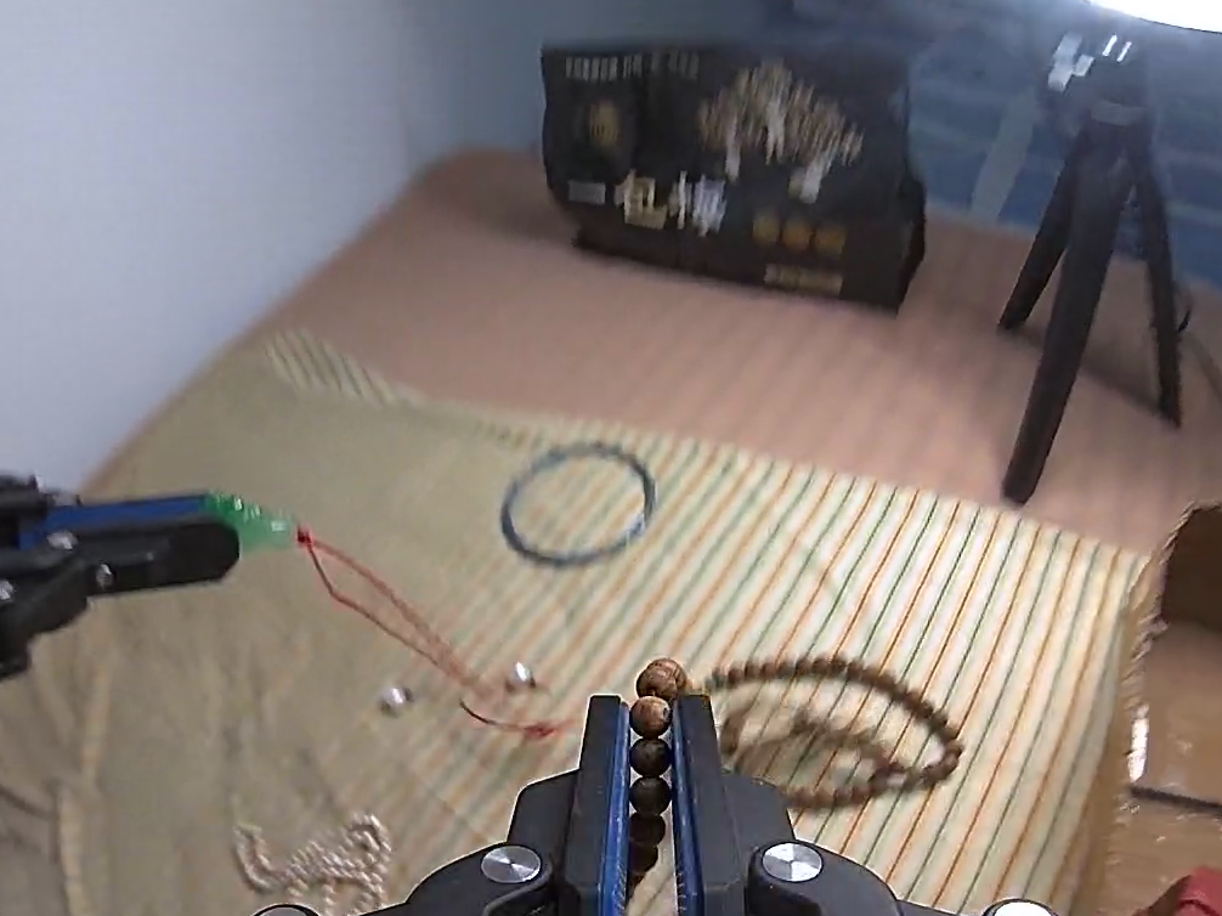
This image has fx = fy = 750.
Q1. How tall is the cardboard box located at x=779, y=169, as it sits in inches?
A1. 5.4 in

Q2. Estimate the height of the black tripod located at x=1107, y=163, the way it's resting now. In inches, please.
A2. 6.9 in

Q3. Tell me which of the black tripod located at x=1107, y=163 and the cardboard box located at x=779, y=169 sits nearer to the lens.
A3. the black tripod

